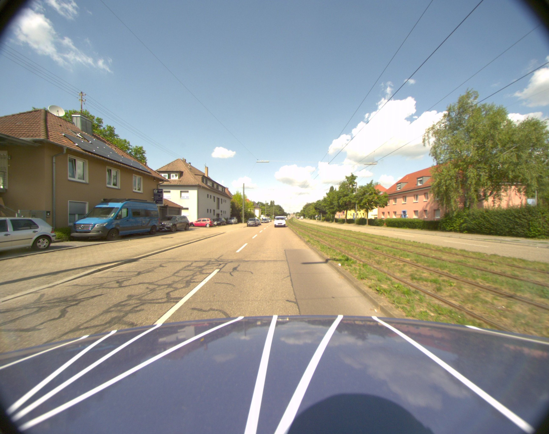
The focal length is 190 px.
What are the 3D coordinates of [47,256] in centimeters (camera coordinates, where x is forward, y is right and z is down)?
(807, -953, 155)

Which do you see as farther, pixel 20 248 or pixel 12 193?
pixel 12 193

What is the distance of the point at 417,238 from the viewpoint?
65.4 feet

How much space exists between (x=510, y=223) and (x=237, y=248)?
75.7ft

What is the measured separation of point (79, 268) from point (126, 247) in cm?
447

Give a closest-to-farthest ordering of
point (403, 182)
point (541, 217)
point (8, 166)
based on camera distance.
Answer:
point (8, 166), point (541, 217), point (403, 182)

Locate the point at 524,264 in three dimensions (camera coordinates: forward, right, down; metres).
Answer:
(7.94, 10.23, 1.87)

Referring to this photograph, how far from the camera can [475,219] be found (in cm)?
1951

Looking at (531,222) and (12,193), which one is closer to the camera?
(12,193)

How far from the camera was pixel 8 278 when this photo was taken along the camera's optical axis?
5427 mm

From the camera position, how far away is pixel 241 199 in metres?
56.2

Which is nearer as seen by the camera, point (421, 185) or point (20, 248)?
point (20, 248)

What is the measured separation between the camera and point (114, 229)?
1195 centimetres

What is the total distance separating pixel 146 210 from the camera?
14876 millimetres

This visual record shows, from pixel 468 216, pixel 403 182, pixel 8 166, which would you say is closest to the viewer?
pixel 8 166

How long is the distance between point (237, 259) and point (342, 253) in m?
5.19

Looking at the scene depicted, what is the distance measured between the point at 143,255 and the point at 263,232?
12820 millimetres

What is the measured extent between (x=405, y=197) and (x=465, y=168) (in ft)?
58.2

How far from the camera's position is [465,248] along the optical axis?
1249cm

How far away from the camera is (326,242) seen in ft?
46.0

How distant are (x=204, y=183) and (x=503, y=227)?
37.9 m

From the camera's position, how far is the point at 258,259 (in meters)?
7.71

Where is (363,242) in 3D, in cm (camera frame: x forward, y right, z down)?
(1416, 648, 169)
